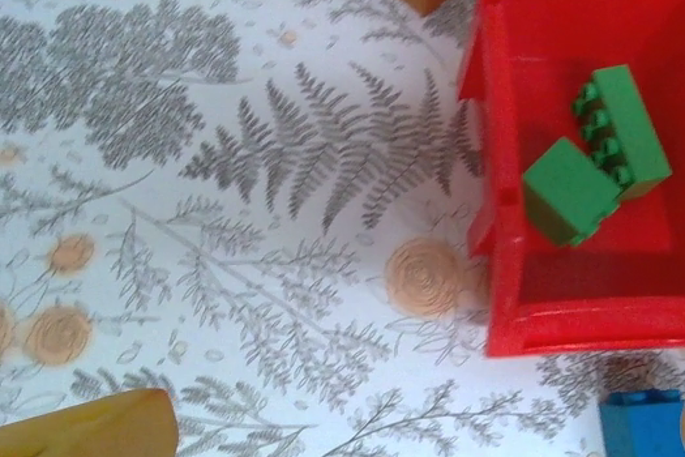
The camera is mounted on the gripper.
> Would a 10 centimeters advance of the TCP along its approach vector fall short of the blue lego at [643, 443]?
no
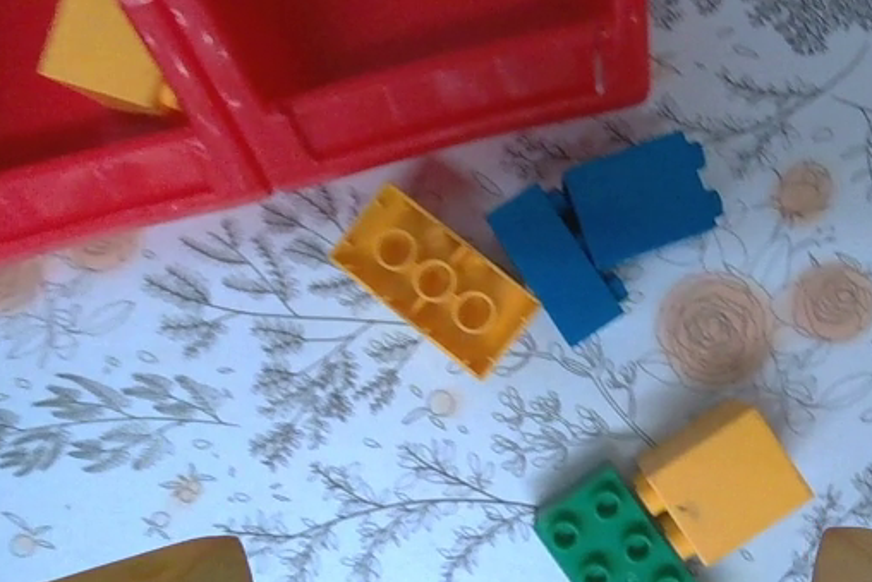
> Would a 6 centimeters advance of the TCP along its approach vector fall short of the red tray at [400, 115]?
yes
